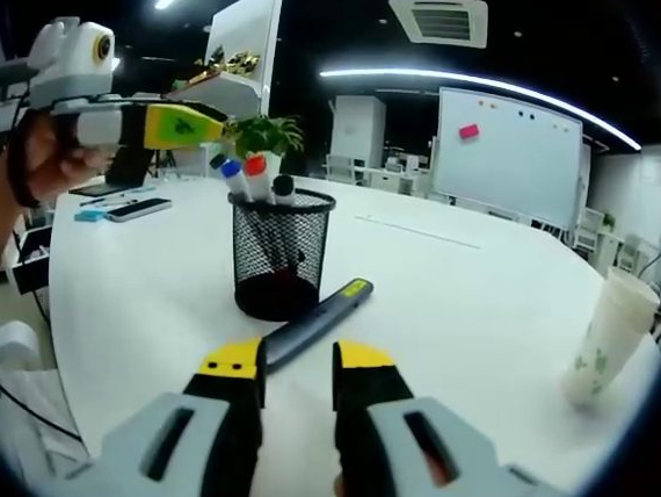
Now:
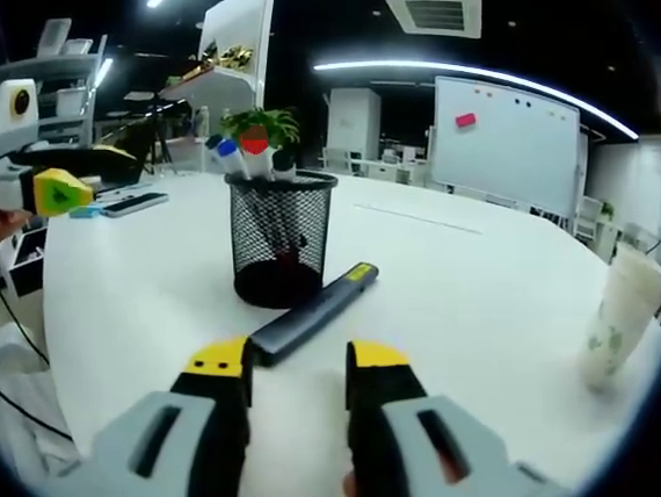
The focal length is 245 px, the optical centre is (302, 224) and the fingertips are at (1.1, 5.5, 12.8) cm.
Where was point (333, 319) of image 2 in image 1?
[327, 333]
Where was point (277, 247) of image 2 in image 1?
[276, 266]
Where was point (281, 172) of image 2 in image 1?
[281, 197]
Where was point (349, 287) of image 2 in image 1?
[344, 302]
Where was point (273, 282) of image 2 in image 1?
[271, 296]
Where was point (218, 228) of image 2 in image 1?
[219, 238]
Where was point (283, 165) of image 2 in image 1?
[284, 190]
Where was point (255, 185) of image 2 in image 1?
[257, 207]
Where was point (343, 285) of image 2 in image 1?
[338, 300]
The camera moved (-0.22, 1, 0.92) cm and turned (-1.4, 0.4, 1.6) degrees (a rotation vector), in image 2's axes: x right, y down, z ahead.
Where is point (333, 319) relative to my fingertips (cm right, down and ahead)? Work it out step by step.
Same point in image 1: (327, 333)
Lens distortion: small
Without the rotation = (327, 333) rotated by (1.4, -0.4, -1.6) degrees = (328, 325)
Parallax in y = 325 - 319 = 6 px, too small to triangulate
Depth by eye ~ 17.3 cm
Right of the camera ~ 2.3 cm
Down from the camera ~ 7.1 cm
Offset = (right, down, depth) - fingertips = (2.3, 7.1, 17.3) - (1.1, 5.5, 12.8) = (1.2, 1.6, 4.5) cm
Between the fingers? no
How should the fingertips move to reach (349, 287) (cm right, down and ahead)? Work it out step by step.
Same point in image 1: (344, 302)
Lens distortion: small
Without the rotation = (344, 302) rotated by (1.4, -0.4, -1.6) degrees = (344, 294)
Parallax in y = 294 - 287 = 7 px, too small to triangulate
Depth by eye ~ 19.4 cm
Right of the camera ~ 3.9 cm
Down from the camera ~ 5.2 cm
Offset = (right, down, depth) - fingertips = (3.9, 5.2, 19.4) - (1.1, 5.5, 12.8) = (2.8, -0.3, 6.6) cm
Between the fingers? no
